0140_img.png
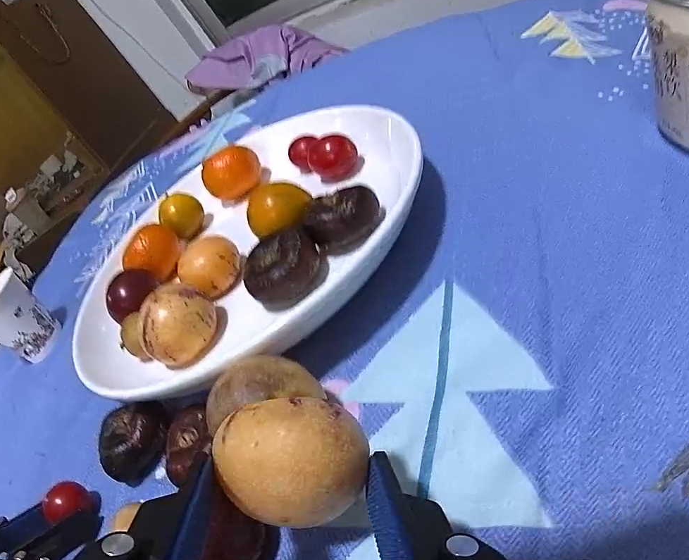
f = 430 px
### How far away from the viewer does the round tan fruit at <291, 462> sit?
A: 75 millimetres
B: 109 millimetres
B: 109 millimetres

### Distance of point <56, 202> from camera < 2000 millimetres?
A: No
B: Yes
B: Yes

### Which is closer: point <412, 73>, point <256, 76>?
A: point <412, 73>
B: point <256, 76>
A: point <412, 73>

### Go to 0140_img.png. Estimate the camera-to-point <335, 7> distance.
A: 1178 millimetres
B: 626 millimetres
A: 1178 millimetres

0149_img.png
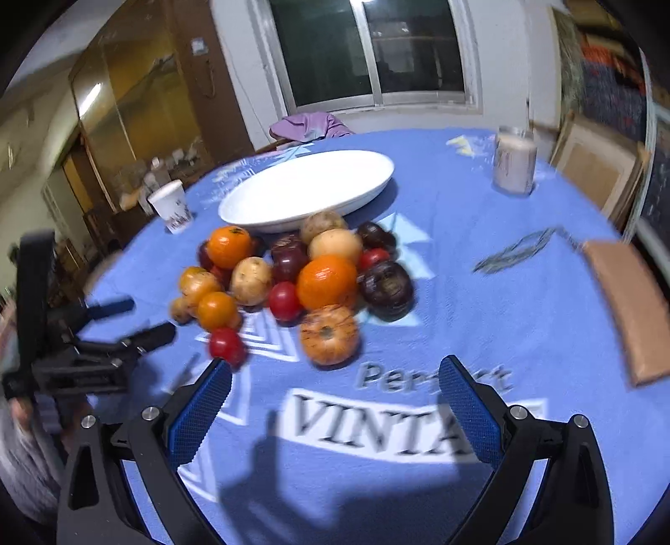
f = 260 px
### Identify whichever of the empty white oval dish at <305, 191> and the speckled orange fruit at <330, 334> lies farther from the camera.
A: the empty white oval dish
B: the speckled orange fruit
A: the empty white oval dish

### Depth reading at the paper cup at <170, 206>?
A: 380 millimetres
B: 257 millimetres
A: 380 millimetres

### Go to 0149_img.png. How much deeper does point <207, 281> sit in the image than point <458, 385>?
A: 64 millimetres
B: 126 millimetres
B: 126 millimetres

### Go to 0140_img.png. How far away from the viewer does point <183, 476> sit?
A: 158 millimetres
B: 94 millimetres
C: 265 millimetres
A: 158 millimetres

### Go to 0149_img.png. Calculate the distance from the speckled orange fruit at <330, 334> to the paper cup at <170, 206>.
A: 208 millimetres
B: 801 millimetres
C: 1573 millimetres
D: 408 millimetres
D: 408 millimetres

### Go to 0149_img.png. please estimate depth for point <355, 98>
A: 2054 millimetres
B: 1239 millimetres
B: 1239 millimetres

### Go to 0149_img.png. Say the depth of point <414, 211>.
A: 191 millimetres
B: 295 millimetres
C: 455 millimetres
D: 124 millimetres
B: 295 millimetres

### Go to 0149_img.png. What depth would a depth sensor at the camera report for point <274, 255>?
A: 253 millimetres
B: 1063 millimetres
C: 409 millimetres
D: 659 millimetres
A: 253 millimetres

